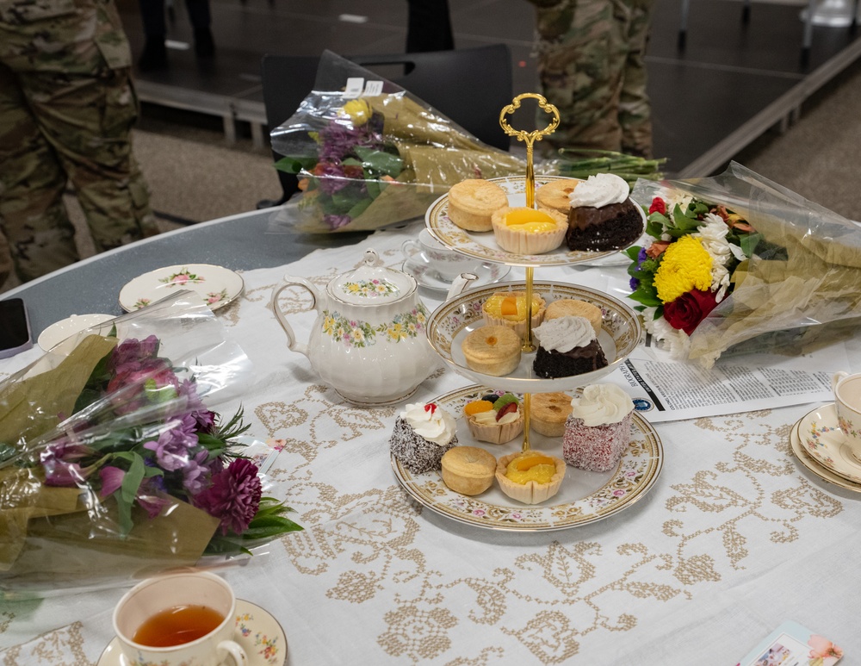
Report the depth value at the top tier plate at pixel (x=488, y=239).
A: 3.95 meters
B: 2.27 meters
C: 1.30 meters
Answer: C
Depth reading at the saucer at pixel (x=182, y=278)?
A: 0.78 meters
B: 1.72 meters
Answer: B
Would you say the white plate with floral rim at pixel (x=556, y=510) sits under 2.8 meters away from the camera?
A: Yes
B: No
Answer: A
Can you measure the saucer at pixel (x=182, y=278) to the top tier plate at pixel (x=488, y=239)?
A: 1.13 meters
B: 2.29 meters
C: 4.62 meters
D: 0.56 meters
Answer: D
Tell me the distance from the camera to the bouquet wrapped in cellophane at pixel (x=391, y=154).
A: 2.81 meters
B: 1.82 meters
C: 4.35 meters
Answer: B
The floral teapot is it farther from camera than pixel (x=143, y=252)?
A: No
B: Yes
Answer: A
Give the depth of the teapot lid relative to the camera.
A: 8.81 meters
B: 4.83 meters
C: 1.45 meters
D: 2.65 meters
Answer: C
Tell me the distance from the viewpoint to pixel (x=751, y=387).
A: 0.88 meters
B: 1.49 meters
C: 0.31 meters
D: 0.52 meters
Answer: B
